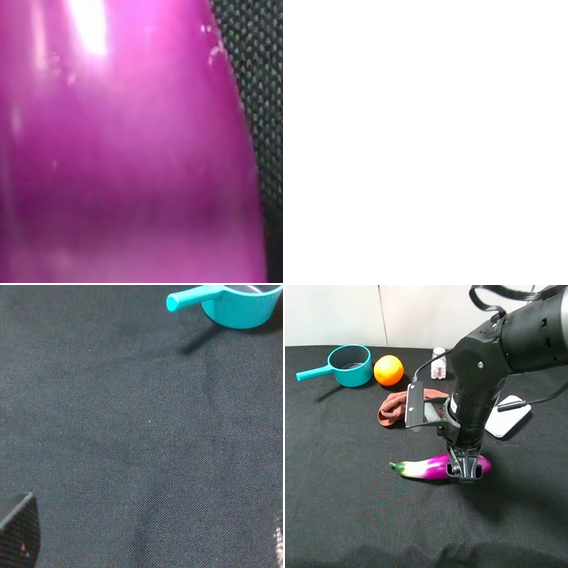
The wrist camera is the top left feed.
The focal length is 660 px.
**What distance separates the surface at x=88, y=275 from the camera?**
Its depth is about 11.9 centimetres.

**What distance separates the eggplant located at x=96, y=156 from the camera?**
Its depth is about 11.1 centimetres.

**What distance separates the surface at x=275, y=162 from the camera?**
Its depth is about 16.6 centimetres.

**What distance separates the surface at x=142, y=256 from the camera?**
Its depth is about 11.7 centimetres.

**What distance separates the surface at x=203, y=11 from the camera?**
Its depth is about 11.6 centimetres.

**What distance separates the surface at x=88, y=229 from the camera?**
Its depth is about 11.5 centimetres.

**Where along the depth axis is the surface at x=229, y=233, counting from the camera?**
Somewhere near 12.1 centimetres.

